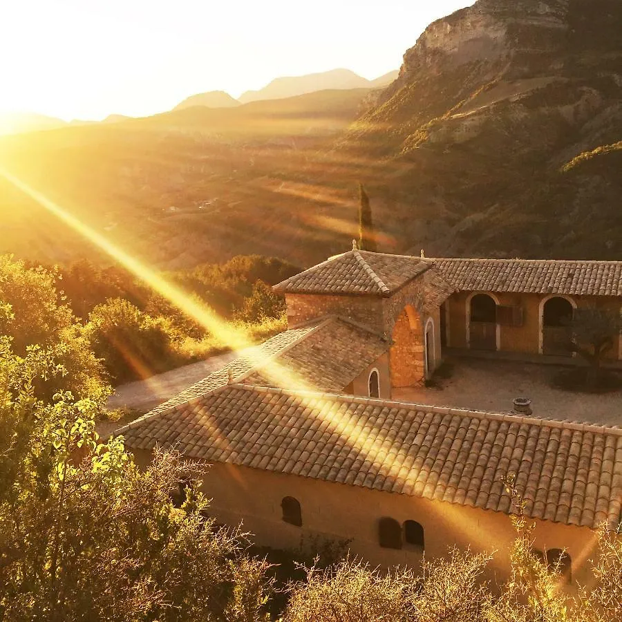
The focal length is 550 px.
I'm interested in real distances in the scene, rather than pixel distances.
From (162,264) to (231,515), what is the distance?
5885 cm

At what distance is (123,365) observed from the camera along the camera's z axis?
23281mm

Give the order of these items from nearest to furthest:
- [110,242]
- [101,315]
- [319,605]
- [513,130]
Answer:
[319,605], [101,315], [513,130], [110,242]

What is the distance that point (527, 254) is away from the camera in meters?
42.6

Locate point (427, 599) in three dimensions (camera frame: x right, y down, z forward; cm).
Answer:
(115, 286, 547)

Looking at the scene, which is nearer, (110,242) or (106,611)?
(106,611)

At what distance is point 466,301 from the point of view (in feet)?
74.4

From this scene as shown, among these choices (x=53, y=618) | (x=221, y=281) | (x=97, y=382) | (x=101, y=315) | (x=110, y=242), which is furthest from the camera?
(x=110, y=242)

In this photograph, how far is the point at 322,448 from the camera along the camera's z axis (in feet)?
32.7

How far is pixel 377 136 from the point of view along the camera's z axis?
245ft

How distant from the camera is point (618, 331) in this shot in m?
18.9

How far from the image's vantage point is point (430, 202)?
56156mm

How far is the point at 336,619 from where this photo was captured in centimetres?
528

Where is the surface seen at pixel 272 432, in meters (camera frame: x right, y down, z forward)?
(-0.73, 2.33, 10.53)

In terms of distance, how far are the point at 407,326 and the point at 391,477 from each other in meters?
10.9

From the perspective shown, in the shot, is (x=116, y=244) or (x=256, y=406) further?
(x=116, y=244)

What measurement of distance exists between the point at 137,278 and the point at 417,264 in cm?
2180

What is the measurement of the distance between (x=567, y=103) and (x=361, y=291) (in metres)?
58.4

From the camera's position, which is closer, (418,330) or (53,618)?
(53,618)

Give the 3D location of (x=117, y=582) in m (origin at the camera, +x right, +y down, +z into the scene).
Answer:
(-1.78, 2.50, 5.07)

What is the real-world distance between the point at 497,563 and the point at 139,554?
20.1 feet

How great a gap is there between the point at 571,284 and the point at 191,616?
18.5 meters

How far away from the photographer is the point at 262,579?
29.9 ft
